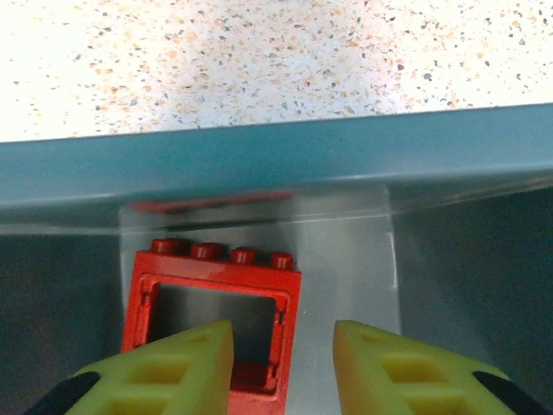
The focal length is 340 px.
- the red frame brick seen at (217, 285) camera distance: 126 mm
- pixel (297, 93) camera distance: 166 mm
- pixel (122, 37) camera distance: 167 mm
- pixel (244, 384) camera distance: 130 mm
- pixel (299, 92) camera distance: 166 mm
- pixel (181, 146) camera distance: 49 mm
